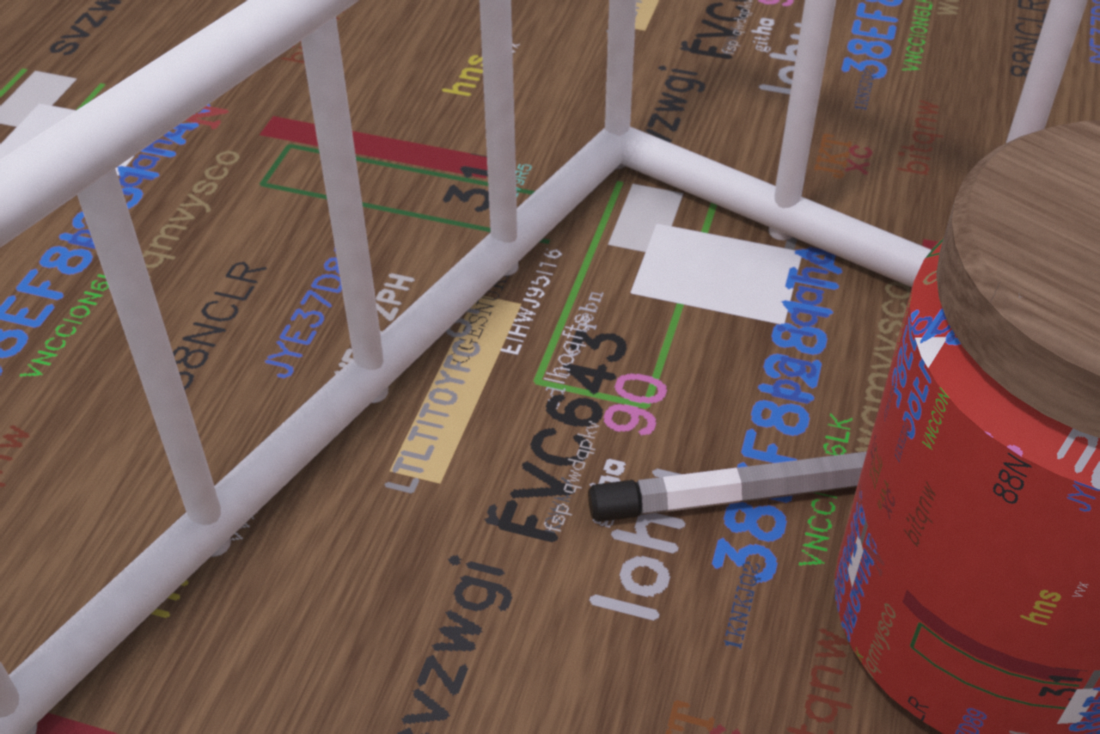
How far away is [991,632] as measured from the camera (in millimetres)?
215

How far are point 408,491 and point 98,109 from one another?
0.116 metres

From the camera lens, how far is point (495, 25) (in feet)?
0.918

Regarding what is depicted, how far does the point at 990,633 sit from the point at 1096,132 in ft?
0.270

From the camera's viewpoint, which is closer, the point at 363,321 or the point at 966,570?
the point at 966,570

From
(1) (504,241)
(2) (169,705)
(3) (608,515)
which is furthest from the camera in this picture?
(1) (504,241)

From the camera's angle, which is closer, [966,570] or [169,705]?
[966,570]

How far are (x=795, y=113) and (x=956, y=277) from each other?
5.16 inches

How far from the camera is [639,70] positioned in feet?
1.293

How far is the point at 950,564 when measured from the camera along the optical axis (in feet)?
0.696

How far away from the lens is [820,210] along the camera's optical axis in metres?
0.333

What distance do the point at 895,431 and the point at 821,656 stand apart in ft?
0.209

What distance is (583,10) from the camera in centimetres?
41.7

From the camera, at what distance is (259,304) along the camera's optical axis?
327 millimetres

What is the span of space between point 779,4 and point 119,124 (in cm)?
27.1

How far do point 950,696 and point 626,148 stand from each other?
6.91 inches

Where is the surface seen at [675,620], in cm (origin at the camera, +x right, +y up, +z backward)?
(2.5, -5.1, -26.5)

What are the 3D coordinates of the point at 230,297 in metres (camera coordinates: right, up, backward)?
(-0.080, 0.017, -0.328)

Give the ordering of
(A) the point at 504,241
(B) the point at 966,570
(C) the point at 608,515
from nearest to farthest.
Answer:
(B) the point at 966,570 → (C) the point at 608,515 → (A) the point at 504,241

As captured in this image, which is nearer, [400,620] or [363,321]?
[400,620]

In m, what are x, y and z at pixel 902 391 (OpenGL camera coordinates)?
(0.057, -0.004, -0.211)

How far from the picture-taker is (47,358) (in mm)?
314

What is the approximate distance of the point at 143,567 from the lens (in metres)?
0.260
